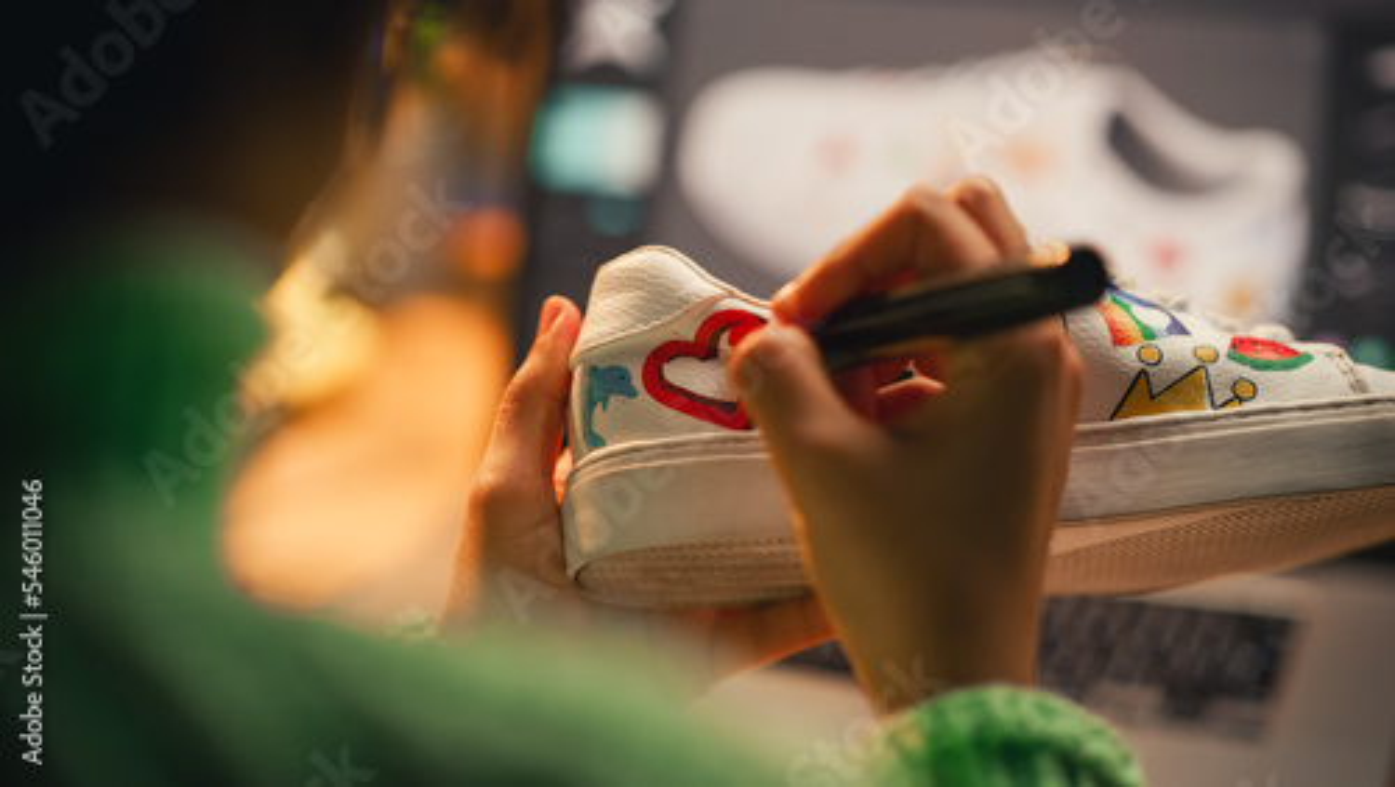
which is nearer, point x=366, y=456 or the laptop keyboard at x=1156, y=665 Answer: The closer one is the laptop keyboard at x=1156, y=665.
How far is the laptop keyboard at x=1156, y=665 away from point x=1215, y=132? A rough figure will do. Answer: Straight line: 302 mm.
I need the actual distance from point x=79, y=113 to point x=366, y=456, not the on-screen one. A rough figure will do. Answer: Around 427 mm.
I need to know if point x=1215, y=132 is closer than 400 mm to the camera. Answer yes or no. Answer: No.
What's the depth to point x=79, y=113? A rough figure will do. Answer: About 240 mm.
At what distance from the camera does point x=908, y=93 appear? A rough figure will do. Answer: Estimated at 644 mm.
